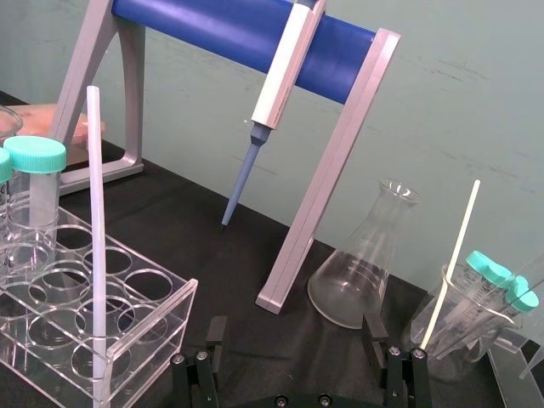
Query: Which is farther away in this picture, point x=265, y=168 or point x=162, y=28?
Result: point x=265, y=168
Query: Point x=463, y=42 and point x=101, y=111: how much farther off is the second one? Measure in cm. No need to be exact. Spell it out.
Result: thirty-one centimetres
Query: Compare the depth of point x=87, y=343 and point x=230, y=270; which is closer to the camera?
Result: point x=87, y=343
